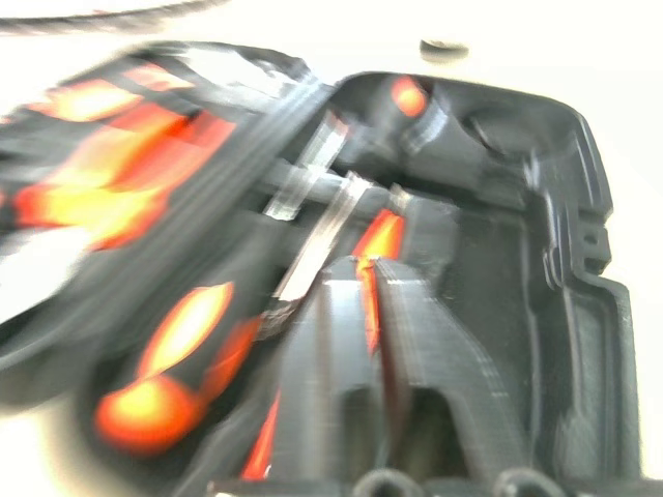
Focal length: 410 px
What is the Euclidean distance between point (596, 346) and point (212, 371)?
A. 4.4 inches B. 7.4 inches
-> A
Depth to point (478, 386), please.
A. 5.6 inches B. 2.7 inches
-> B
For this image, determine the depth of point (578, 409).
A. 2.6 inches B. 1.6 inches C. 6.5 inches D. 4.1 inches
-> D
